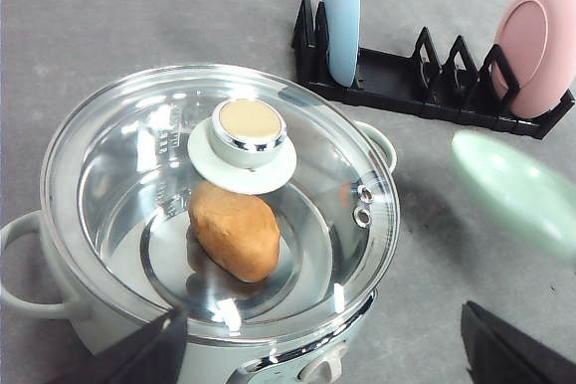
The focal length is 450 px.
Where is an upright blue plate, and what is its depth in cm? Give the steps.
Pixel: (340, 20)
Endpoints: (327, 28), (359, 28)
Span in pixels = 359 - 327 = 32 px
Physical span ≈ 3.8 cm
Depth = focal length * physical span / span in pixels = 450 * 3.8 / 32 = 53.4 cm
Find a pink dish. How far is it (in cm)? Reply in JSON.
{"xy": [542, 39], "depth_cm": 60.3}
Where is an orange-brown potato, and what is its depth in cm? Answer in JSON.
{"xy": [236, 230], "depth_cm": 33.7}
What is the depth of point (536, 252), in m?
0.57
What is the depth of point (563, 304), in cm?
53.1
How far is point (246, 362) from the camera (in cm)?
26.9
